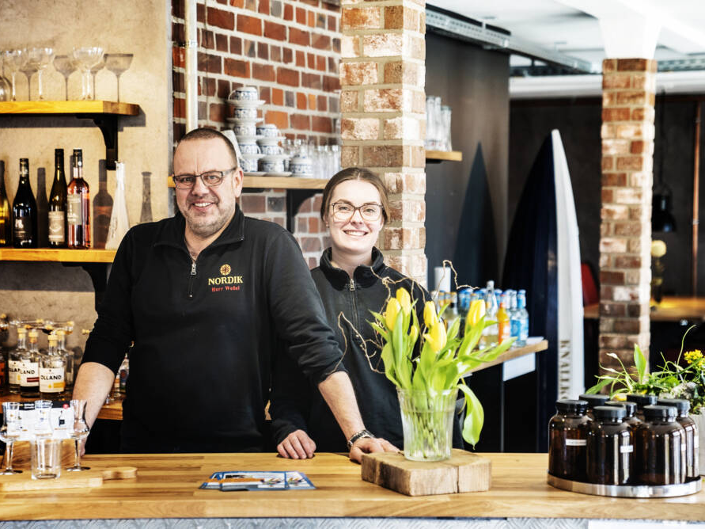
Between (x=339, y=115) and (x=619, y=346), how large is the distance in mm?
2393

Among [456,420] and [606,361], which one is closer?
[456,420]

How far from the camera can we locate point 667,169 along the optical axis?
10.2 meters

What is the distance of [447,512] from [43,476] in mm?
810

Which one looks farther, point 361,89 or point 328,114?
point 328,114

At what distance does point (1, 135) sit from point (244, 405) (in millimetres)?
1740

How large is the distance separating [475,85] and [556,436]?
4852 mm

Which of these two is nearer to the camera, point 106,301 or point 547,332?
point 106,301

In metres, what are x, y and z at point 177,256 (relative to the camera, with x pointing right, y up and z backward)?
(-0.46, 0.02, -2.60)

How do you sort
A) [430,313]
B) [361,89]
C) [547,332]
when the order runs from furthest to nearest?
[547,332] > [361,89] > [430,313]

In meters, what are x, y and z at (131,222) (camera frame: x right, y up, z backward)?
(-0.80, 0.15, -3.55)

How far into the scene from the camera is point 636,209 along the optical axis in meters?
5.68

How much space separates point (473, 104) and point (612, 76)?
1.04 m

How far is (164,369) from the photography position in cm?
257

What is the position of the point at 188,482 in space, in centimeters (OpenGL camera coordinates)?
(-33, -45, -201)

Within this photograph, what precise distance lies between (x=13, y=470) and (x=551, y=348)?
4.11m

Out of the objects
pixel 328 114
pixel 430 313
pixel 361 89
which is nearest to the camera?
pixel 430 313

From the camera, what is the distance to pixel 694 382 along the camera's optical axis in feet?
7.08

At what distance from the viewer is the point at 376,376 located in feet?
8.42

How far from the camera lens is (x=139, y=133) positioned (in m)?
3.52

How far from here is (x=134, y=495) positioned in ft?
6.29

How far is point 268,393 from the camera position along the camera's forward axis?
2690 millimetres

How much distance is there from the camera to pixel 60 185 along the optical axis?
360cm
